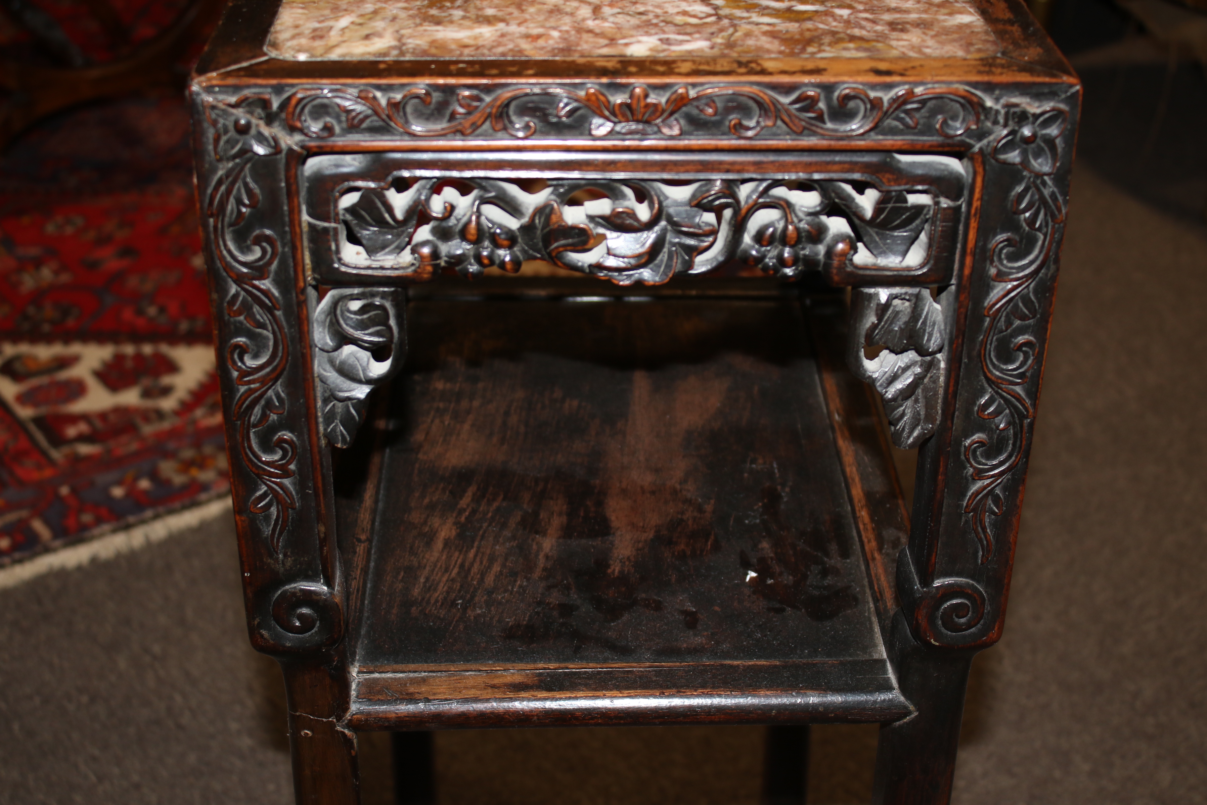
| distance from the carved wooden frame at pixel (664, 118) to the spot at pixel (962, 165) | 138 millimetres |
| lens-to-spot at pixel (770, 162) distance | 853 millimetres |
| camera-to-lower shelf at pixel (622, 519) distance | 1142 millimetres |
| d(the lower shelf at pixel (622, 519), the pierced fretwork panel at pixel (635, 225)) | 315 millimetres |
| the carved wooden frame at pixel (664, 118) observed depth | 841 millimetres |
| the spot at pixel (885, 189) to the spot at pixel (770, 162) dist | 54 millimetres |
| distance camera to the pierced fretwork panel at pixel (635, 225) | 865 millimetres |
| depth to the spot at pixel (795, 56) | 858 millimetres |
